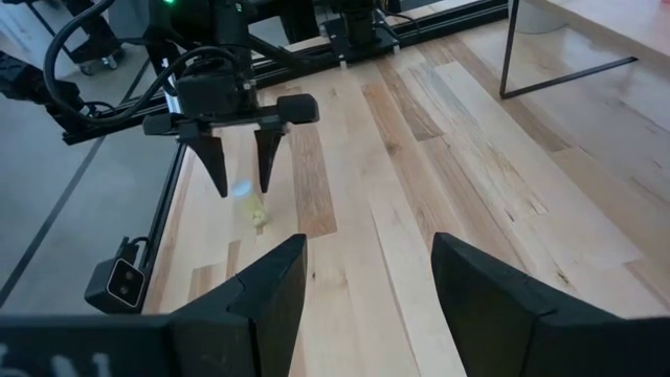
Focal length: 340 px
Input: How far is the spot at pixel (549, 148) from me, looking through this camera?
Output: 408 millimeters
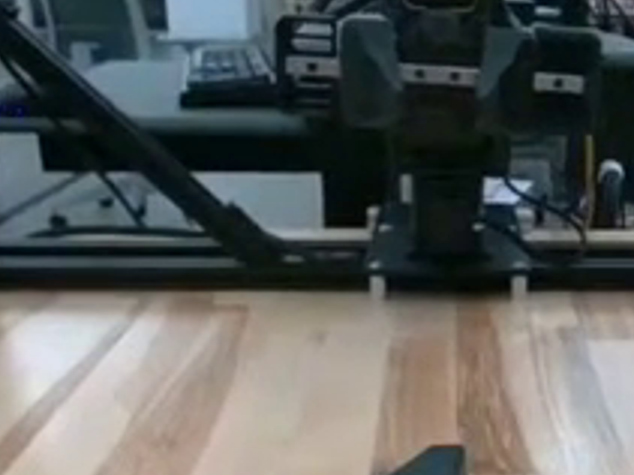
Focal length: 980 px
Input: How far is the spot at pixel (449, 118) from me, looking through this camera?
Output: 590 millimeters
